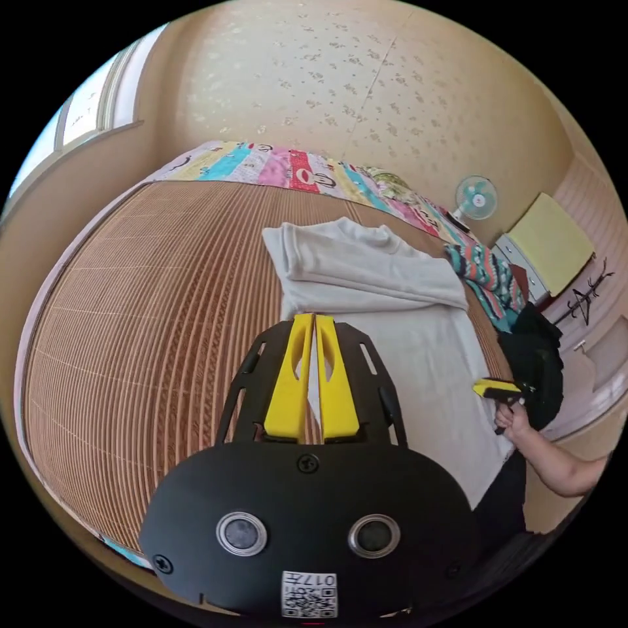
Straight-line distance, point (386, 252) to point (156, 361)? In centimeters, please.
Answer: roughly 57.2cm
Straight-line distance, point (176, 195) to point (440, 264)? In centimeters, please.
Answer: roughly 90.9cm
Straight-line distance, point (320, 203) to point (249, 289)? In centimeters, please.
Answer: roughly 48.4cm
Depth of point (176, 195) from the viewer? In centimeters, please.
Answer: roughly 42.7cm
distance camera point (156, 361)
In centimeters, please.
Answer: roughly 21.2cm
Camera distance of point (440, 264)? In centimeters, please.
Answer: roughly 49.9cm
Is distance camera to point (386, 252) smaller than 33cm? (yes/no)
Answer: no
